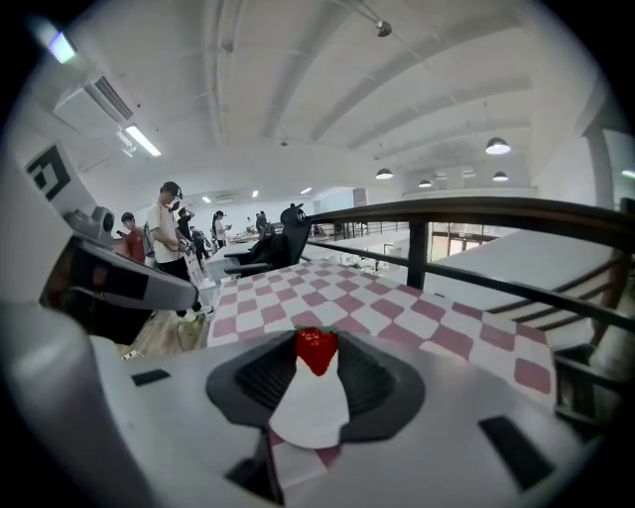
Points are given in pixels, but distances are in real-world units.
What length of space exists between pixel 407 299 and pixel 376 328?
0.152 metres

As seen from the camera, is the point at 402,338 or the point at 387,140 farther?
the point at 387,140

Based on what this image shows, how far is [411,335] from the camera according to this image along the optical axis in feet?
0.812

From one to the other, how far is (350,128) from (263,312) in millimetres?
4635

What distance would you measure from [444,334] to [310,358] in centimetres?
29.4

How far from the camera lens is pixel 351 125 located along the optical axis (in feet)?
10.166

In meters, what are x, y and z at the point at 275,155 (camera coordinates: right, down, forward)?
(-1.145, -2.655, 3.440)

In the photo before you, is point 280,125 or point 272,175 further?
point 272,175

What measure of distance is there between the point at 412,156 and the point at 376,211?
210.01 inches

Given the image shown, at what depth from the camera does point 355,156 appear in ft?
13.848

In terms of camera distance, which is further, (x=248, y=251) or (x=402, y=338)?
(x=248, y=251)

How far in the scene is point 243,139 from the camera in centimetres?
300.1

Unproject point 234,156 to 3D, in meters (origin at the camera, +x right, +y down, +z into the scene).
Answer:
(-2.118, -2.514, 3.081)

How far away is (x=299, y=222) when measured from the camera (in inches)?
41.33

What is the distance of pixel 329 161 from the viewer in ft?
13.161

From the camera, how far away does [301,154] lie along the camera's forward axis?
3.663m

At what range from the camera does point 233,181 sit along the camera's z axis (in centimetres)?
329.3

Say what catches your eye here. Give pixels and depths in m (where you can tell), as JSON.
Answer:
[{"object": "plate", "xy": [309, 411]}, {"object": "strawberry", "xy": [317, 349], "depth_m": 0.097}]
